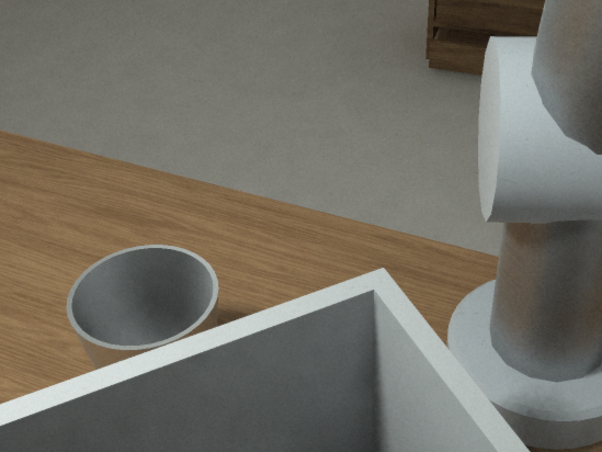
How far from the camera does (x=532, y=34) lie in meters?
2.099

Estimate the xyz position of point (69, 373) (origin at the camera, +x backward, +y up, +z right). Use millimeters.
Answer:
(-603, -98, -153)

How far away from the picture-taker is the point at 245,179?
6.210ft

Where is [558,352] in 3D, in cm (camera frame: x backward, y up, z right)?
(-51.5, -7.4, 15.1)

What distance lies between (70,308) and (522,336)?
26.1 cm

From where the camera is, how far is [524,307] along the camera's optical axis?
0.507m

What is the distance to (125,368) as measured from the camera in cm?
37.8

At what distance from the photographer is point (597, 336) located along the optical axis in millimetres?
513

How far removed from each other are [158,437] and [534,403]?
0.765ft

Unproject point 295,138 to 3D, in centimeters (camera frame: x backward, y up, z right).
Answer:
(-200.1, 19.4, -1.2)

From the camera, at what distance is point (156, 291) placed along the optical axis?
569mm

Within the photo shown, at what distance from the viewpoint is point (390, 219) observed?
177.0 cm

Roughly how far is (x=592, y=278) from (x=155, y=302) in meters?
0.269

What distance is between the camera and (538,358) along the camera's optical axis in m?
0.523

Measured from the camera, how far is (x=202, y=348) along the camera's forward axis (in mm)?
385
